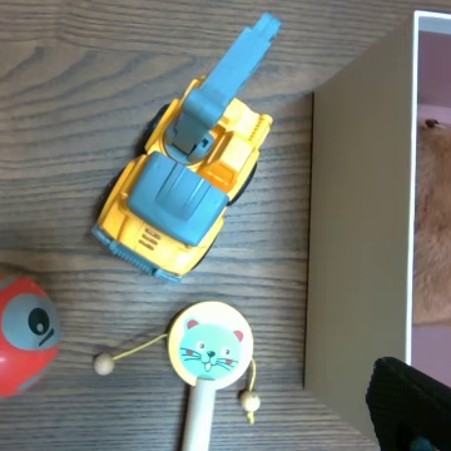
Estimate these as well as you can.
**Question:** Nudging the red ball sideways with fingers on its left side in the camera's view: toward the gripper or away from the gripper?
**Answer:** toward the gripper

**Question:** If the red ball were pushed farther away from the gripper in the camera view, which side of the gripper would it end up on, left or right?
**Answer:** left

